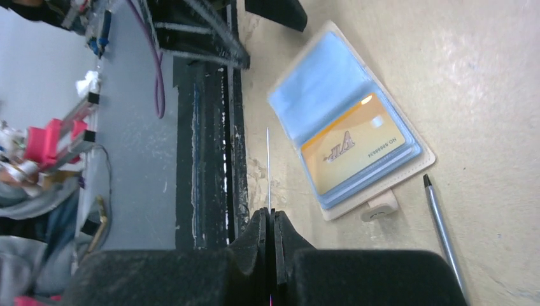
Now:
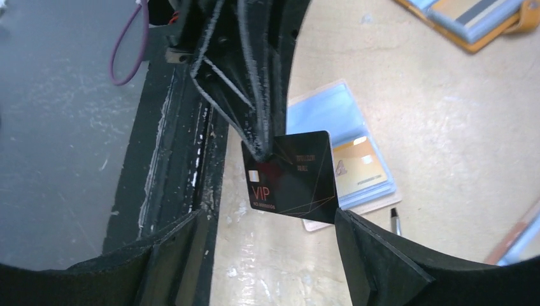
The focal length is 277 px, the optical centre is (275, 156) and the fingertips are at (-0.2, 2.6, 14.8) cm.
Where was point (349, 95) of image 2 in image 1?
[344, 42]
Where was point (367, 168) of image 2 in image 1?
[379, 133]
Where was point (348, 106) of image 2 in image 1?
[345, 59]
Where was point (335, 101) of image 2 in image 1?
[329, 56]
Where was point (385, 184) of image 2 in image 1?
[404, 148]
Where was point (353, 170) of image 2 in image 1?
[361, 140]
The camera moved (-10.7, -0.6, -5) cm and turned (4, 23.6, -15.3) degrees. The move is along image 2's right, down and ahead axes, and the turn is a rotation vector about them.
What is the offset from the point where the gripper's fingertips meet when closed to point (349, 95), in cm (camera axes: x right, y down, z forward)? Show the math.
Match in image 1: (344, 42)
Lens distortion: small
With the camera's turn undone = (344, 42) rotated by (-4, -23.6, 15.3) degrees = (253, 74)
Parallax in x = 253 − 349 = -96 px
Pixels from centre = 253 − 275 = -22 px
Depth = (focal length × move right − pixels from centre × move ahead) ÷ parallax = (277 × (-10.7) − (-22) × (-5)) ÷ (-96) = (-2963.9 − 110) ÷ (-96) = -3073.9 ÷ (-96) = 32.0 cm
Right of the camera ≈ 8.7 cm
Down from the camera ≈ -7.1 cm
Offset = (right, down, depth) − fingertips = (8.7, -7.1, 32.0) − (-0.2, 2.6, 14.8) = (8.9, -9.7, 17.2) cm
Between the fingers? no
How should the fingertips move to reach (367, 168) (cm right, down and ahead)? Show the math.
Match in image 1: (379, 133)
Lens distortion: small
With the camera's turn undone = (379, 133) rotated by (-4, -23.6, 15.3) degrees = (261, 165)
Parallax in x = 261 − 367 = -106 px
Pixels from centre = 261 − 275 = -14 px
Depth = (focal length × move right − pixels from centre × move ahead) ÷ parallax = (277 × (-10.7) − (-14) × (-5)) ÷ (-106) = (-2963.9 − 70) ÷ (-106) = -3033.9 ÷ (-106) = 28.6 cm
Right of the camera = (x − centre x) × depth ÷ focal length = (367 − 275) × 28.6 ÷ 277 = 9.5 cm
Down from the camera = (y − centre y) × depth ÷ focal length = (168 − 156) × 28.6 ÷ 277 = 1.2 cm
Offset = (right, down, depth) − fingertips = (9.5, 1.2, 28.6) − (-0.2, 2.6, 14.8) = (9.7, -1.4, 13.8) cm
Between the fingers? no
